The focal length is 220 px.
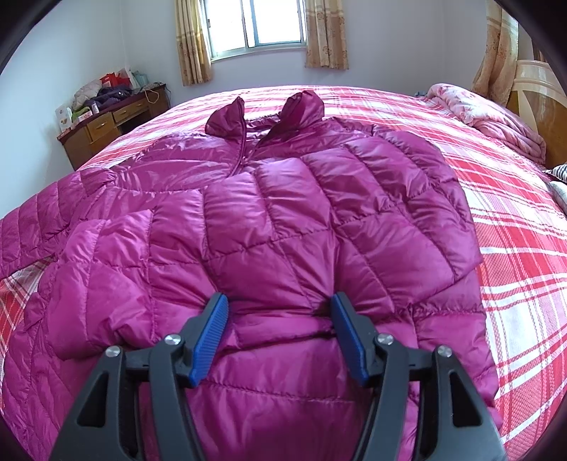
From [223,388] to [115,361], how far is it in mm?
53

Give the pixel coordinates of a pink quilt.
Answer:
(488, 113)

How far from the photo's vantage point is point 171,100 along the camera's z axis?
192.3cm

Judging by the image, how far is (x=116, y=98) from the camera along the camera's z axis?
1.26 m

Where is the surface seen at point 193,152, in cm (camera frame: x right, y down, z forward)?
(-11.4, -12.2, 26.5)

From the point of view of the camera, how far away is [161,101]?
1.80 meters

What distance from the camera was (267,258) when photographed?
124mm

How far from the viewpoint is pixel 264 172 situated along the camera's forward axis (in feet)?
0.60

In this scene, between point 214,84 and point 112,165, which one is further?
point 214,84

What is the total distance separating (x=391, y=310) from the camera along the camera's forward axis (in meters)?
0.10

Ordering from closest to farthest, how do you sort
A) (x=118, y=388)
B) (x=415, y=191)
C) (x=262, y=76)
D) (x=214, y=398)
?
(x=118, y=388), (x=214, y=398), (x=415, y=191), (x=262, y=76)

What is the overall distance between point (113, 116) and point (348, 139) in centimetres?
216.0

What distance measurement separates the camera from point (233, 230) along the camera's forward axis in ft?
0.45

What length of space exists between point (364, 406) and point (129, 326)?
4.82 inches

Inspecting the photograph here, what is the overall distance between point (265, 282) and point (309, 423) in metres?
0.08

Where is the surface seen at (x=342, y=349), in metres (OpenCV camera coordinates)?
(0.029, 0.047, 0.084)

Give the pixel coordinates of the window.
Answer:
(255,25)

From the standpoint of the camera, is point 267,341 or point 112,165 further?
point 112,165

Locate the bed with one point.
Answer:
(513, 220)

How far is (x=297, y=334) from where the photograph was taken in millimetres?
101
